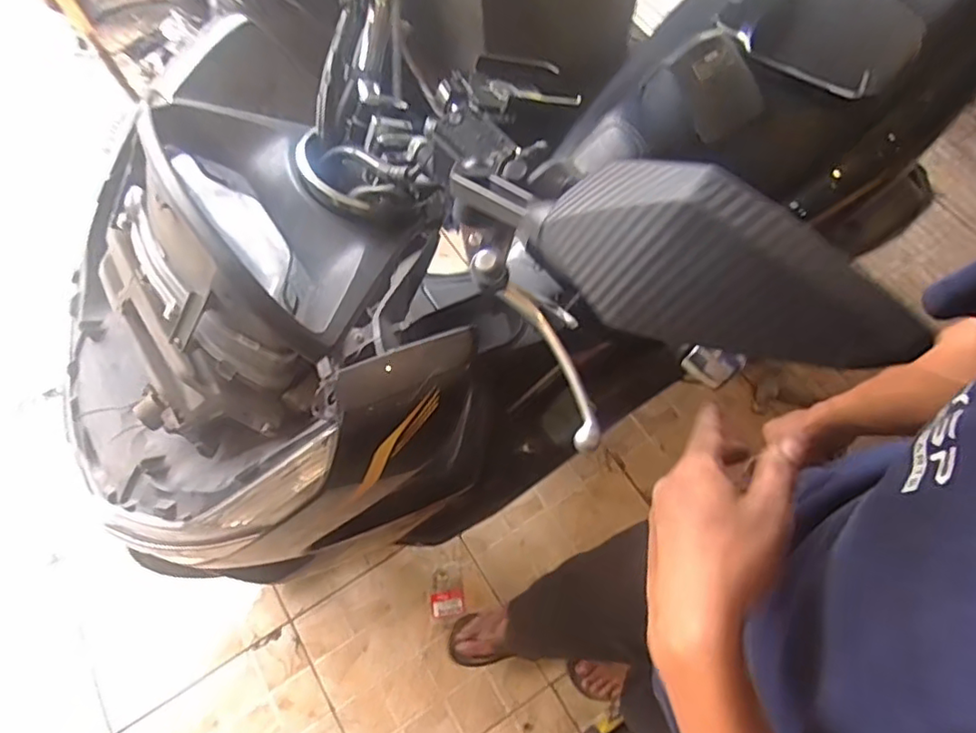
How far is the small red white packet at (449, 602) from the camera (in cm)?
135.8
